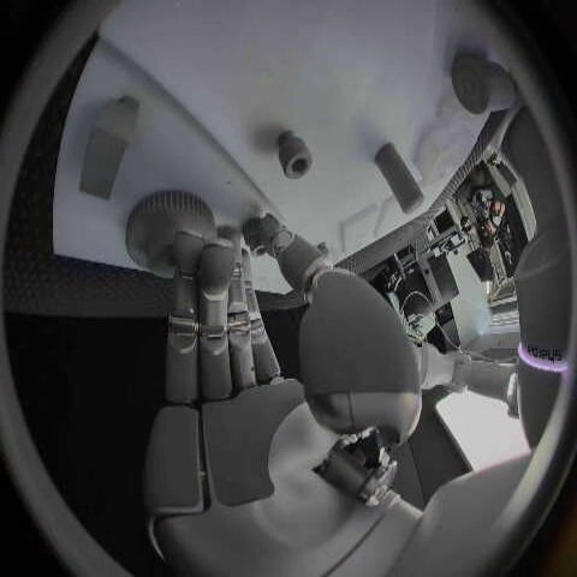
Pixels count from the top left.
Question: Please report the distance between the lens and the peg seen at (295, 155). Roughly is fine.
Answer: Roughly 5 cm.

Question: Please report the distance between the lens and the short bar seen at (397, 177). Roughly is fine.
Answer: Roughly 8 cm.

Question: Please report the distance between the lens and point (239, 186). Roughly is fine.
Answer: Roughly 9 cm.

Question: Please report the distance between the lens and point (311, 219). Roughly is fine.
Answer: Roughly 15 cm.

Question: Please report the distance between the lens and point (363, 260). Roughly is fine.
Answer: Roughly 46 cm.

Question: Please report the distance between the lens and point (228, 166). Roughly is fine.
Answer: Roughly 8 cm.

